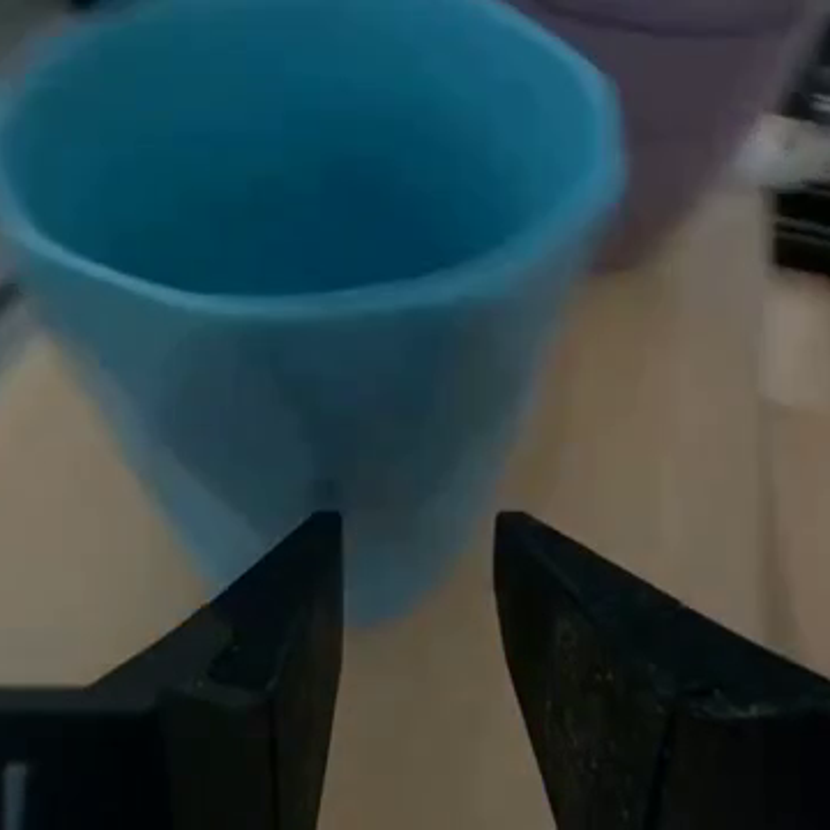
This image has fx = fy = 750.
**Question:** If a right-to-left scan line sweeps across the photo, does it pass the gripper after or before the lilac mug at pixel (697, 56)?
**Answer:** after

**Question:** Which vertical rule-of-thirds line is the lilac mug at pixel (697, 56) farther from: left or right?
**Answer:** left

